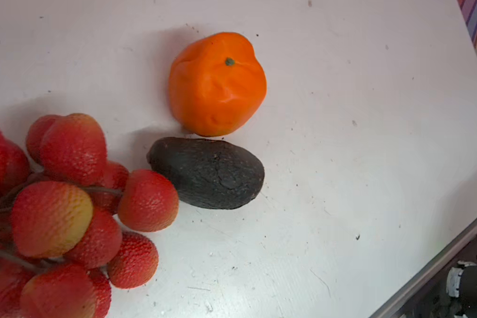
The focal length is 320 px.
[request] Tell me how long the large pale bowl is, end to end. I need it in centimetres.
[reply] There isn't a large pale bowl in this view.
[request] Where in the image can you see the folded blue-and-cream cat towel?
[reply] This photo doesn't show any folded blue-and-cream cat towel.
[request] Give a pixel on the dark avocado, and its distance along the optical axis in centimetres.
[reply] (207, 173), 23.2 cm
